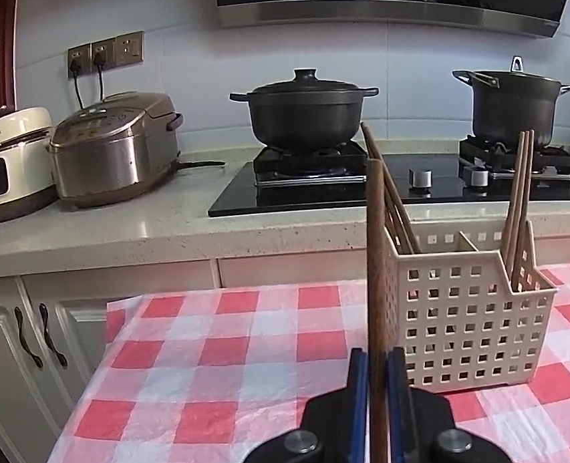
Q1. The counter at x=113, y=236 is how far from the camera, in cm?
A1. 59.9 centimeters.

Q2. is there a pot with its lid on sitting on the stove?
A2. yes, there is

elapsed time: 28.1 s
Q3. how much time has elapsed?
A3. 28.1 s

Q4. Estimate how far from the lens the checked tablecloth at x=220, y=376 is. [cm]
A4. 41.1 centimeters.

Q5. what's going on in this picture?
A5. a gripper is holding a wooden stick upright over a checked tablecloth, next to a lattice utensil basket, with a kitchen counter, cookers and pots on a stove behind.

